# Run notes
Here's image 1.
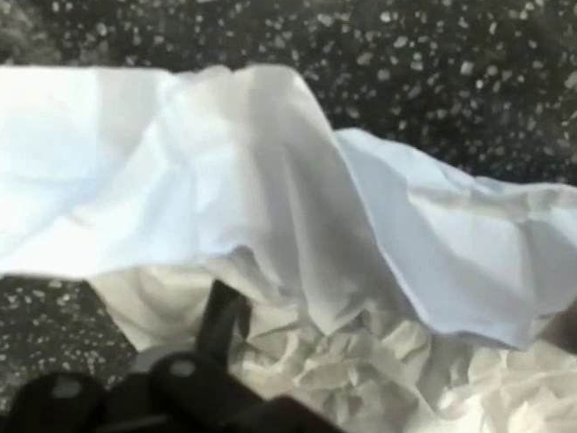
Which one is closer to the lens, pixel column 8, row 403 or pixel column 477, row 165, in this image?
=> Pixel column 477, row 165 is nearer.
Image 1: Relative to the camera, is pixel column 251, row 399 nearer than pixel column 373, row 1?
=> yes
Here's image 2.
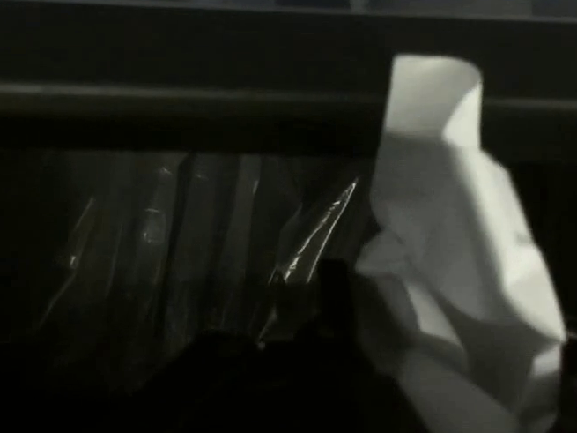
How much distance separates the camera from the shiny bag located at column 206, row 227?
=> 48.5 cm or so.
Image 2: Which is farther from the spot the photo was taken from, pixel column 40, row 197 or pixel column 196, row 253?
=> Pixel column 196, row 253 is the more distant one.
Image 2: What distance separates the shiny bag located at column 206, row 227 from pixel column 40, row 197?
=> Straight line: 17.8 cm.
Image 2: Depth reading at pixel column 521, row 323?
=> The camera is 10.0 cm from pixel column 521, row 323.
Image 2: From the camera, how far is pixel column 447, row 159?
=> Somewhere near 10.0 cm.
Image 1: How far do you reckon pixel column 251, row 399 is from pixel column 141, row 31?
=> 9.0 cm
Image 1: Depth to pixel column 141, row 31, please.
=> The depth is 15.1 cm.
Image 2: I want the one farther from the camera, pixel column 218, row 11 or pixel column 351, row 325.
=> The farther one is pixel column 351, row 325.
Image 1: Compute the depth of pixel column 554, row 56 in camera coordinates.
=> Approximately 14.7 cm.
